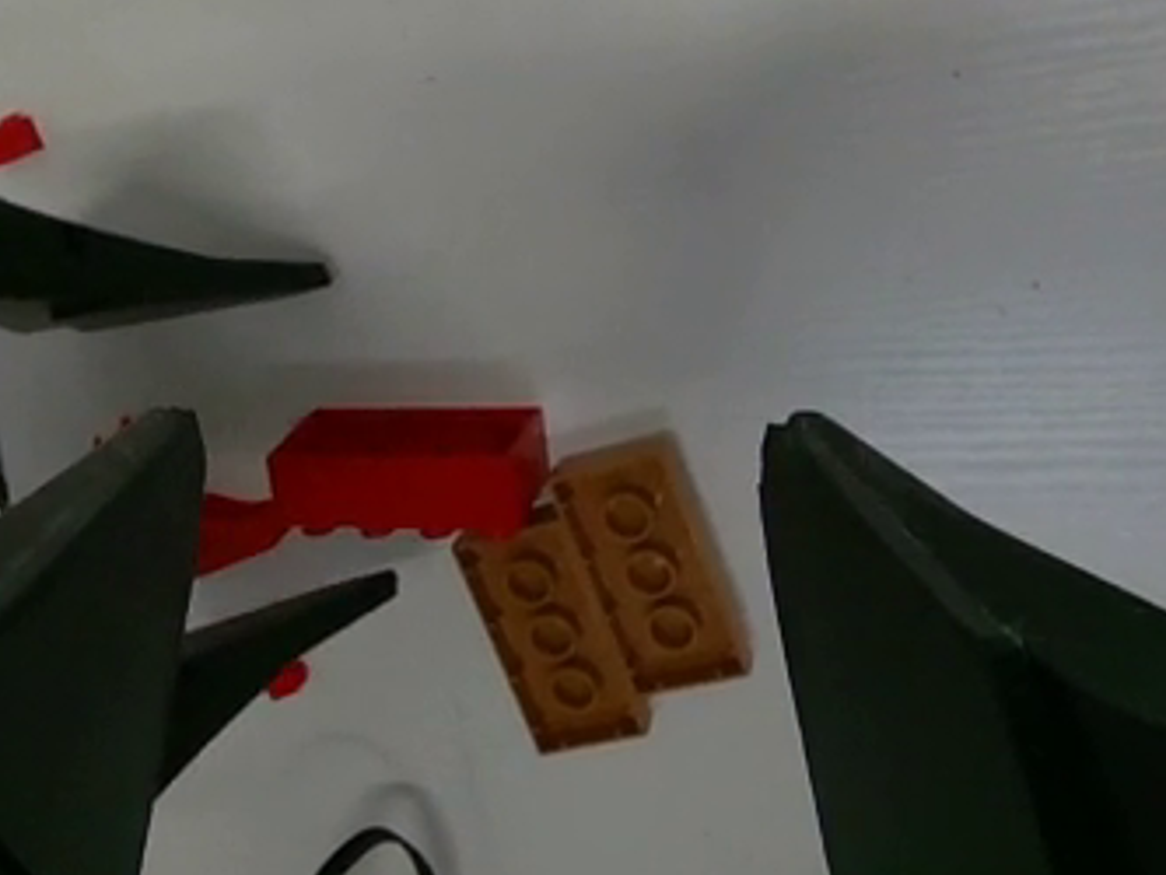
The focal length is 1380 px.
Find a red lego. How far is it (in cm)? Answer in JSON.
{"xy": [358, 467], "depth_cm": 33.5}
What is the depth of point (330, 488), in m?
0.339
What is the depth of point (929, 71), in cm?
30.3
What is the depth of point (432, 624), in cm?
37.7
